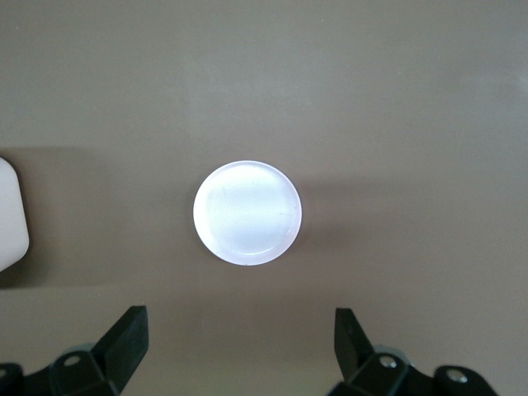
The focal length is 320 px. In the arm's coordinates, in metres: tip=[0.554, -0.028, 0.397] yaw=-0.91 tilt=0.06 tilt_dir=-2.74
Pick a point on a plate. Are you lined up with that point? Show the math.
Plate: pixel (248, 212)
Where the gripper would land: (260, 194)
Error right in the picture ≈ -0.022 m
Error up in the picture ≈ -0.032 m
Picture right, in the arm's axes = (cos(yaw), sin(yaw)) = (cos(-0.91), sin(-0.91)) = (0.614, -0.790)
Picture up, in the arm's axes = (-sin(yaw), cos(yaw)) = (0.790, 0.614)
Move = error right × picture right + error up × picture up = -0.022 × (0.614, -0.790) + (-0.032) × (0.790, 0.614) = (-0.039, -0.002) m
New position = tip + move = (0.554, -0.028) + (-0.039, -0.002) = (0.515, -0.030) m
Distance to move = √((-0.039)² + (-0.002)²) = 0.039 m
Lined up (within 0.02 m)? 0.039 ≥ 0.02, so no
